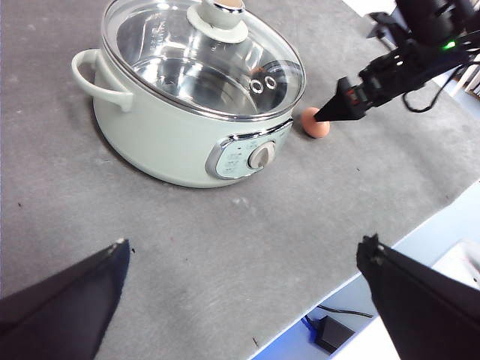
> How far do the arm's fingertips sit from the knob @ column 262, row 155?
Roughly 26.9 centimetres
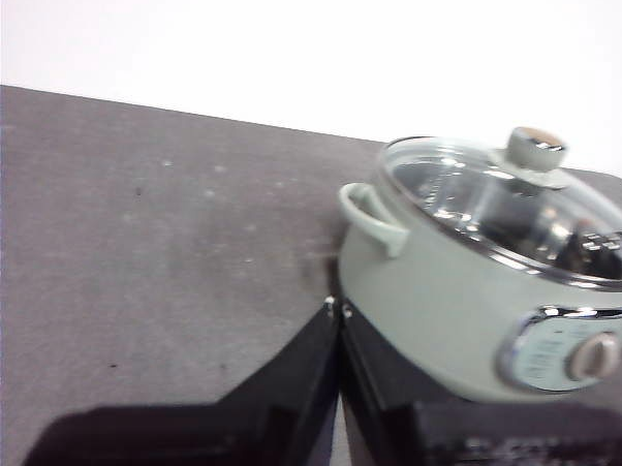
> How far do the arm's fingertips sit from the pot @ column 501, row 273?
Roughly 20.0 centimetres
